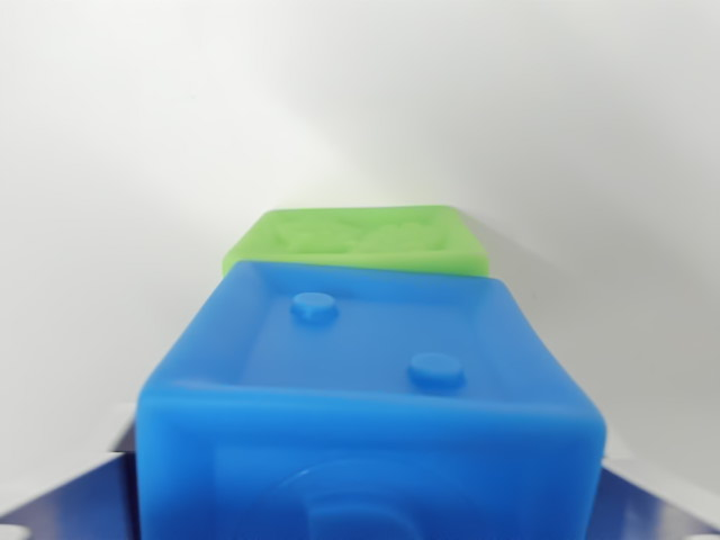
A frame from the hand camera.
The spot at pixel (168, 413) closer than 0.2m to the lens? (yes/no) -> Yes.
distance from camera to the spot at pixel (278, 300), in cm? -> Somewhere near 10.0cm.
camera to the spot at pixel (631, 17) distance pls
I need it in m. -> About 0.146m from the camera.
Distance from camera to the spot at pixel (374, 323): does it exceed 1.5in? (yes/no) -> Yes.
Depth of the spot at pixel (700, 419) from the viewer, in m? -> I'd estimate 0.179m.
